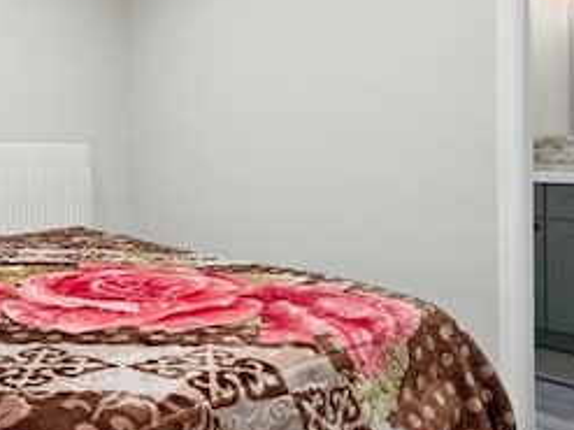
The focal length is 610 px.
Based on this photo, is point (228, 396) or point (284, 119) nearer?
point (228, 396)

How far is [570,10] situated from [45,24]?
317 centimetres

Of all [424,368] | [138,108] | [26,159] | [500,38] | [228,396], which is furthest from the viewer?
[138,108]

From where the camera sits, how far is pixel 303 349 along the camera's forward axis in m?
1.36

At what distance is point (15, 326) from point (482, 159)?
6.09 feet

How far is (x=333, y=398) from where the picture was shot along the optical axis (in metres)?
1.36

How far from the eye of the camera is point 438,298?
268 centimetres

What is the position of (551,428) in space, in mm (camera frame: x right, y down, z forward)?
(952, 800, 2730)

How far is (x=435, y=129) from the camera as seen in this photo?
2642mm

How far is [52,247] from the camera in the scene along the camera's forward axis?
2.51 metres

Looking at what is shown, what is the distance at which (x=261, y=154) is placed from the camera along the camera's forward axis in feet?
10.5

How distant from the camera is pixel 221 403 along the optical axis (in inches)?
43.7

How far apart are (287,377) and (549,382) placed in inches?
93.7

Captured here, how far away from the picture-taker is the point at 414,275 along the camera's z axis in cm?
275

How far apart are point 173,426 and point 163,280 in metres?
0.86

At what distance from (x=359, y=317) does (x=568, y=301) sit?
7.97 feet

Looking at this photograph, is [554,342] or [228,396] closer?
[228,396]

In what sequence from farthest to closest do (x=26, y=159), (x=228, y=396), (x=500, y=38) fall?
(x=26, y=159)
(x=500, y=38)
(x=228, y=396)

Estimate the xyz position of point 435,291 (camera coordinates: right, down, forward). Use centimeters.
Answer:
(55, 29, 269)

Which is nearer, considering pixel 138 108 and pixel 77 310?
pixel 77 310

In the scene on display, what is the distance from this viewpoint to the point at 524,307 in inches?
99.6

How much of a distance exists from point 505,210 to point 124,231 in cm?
232

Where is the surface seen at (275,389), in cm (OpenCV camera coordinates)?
(-4, 33, 123)
